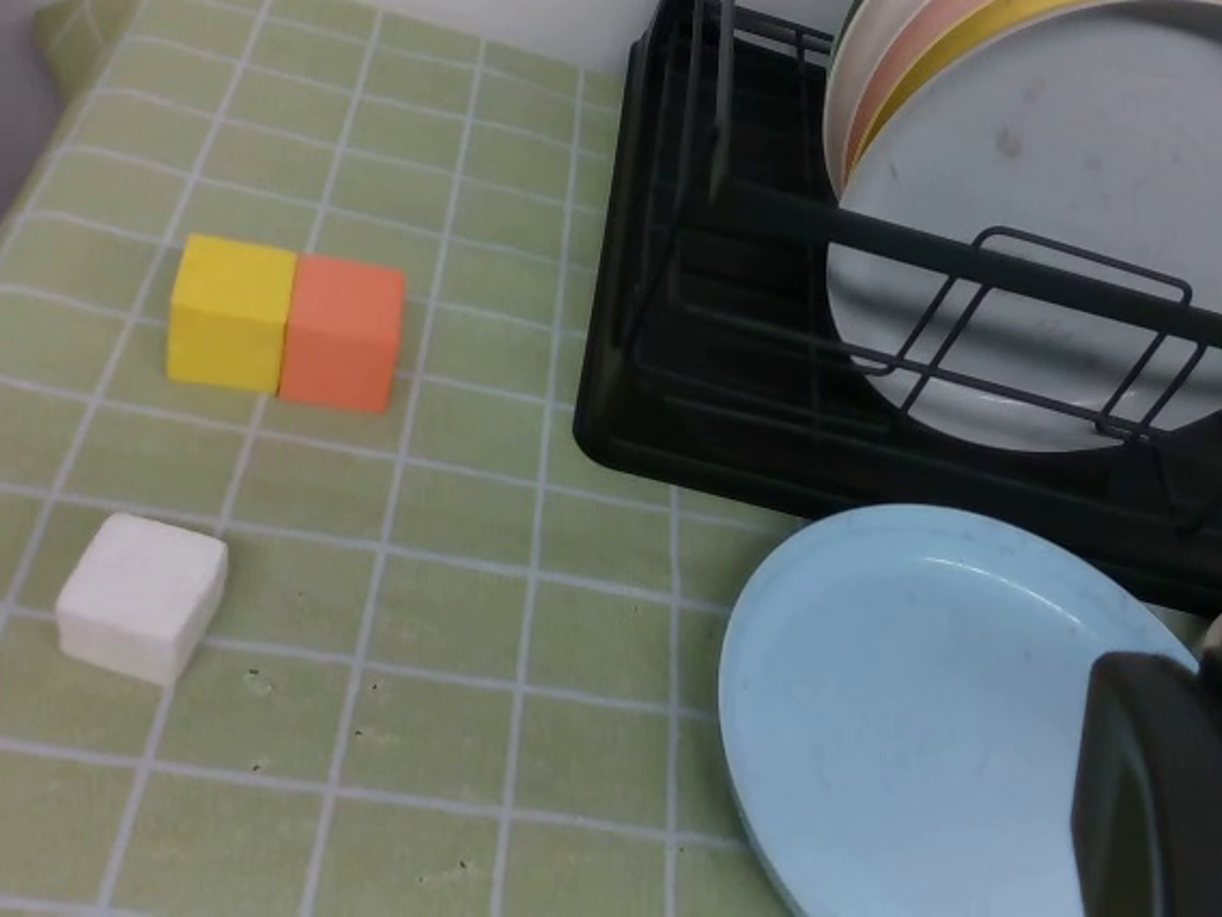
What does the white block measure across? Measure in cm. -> 3.9 cm
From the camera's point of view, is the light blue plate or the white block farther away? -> the light blue plate
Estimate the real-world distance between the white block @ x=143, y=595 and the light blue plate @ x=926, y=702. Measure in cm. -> 25.7 cm
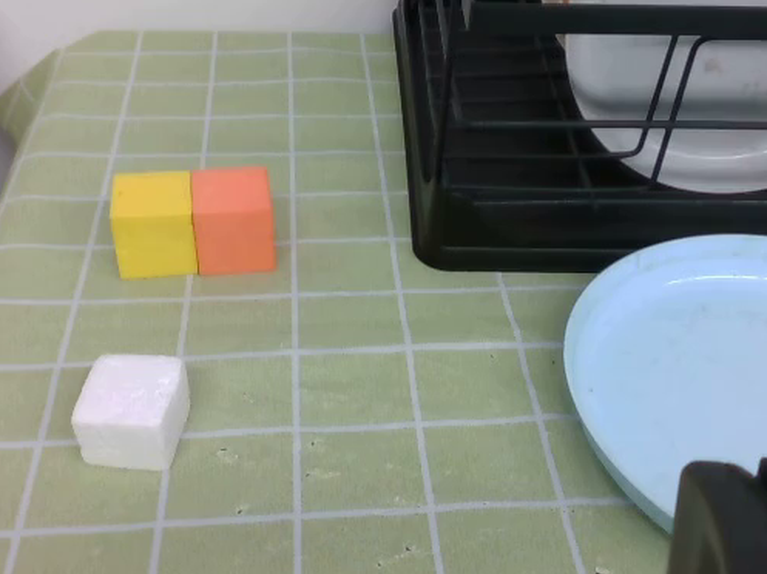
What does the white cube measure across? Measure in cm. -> 4.5 cm
